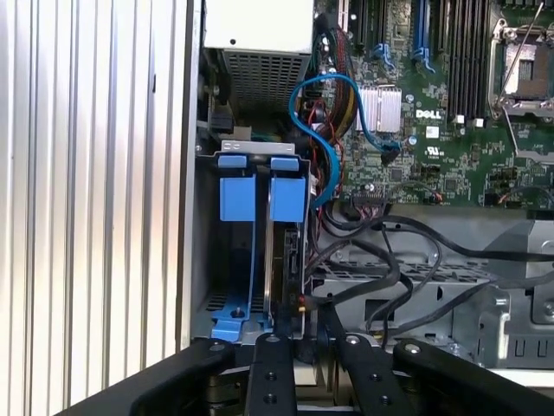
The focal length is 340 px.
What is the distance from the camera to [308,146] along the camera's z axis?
274mm

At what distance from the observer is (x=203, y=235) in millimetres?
238

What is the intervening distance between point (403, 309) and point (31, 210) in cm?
36.4

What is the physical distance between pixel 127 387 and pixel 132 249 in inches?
11.28

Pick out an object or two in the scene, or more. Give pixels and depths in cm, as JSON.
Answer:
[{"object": "disk", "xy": [286, 198], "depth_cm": 20.7}]

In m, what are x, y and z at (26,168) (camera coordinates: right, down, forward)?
(-0.251, -0.044, 0.340)

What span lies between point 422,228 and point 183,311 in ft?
0.879

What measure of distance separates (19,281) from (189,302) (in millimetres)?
256

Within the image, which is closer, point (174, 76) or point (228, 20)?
point (228, 20)

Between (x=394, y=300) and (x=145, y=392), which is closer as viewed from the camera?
(x=145, y=392)

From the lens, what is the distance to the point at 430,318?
264mm

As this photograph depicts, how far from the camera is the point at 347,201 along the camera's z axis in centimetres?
34.8

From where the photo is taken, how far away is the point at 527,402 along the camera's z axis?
7.8 centimetres

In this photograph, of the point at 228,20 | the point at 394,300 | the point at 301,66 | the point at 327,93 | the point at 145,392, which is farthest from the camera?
the point at 327,93

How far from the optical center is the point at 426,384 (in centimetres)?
10.0

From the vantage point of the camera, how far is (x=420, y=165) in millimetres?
350

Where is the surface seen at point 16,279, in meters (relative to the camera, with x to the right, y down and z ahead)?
(-0.263, 0.068, 0.343)

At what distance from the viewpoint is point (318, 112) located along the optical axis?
313 millimetres
